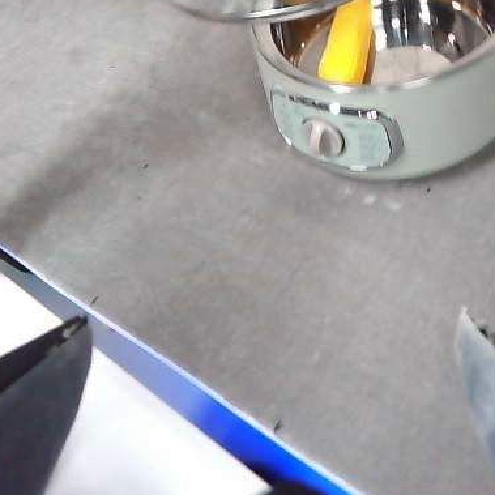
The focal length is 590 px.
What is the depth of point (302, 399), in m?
0.462
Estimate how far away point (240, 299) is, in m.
0.521
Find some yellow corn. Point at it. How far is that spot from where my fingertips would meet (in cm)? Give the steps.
Where the fingertips would meet: pixel (289, 359), depth ~ 12.3 cm
Yellow corn: pixel (345, 56), depth ~ 52.1 cm
Ahead = object depth - fingertip depth = 52.1 - 12.3 = 39.8 cm
Right of the fingertips ~ 5.3 cm
Down from the fingertips ~ -17.2 cm
Distance = sqrt(ahead**2 + right**2 + down**2) = sqrt(39.8**2 + 5.3**2 + (-17.2)**2) = 43.7 cm
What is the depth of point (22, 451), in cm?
10.0
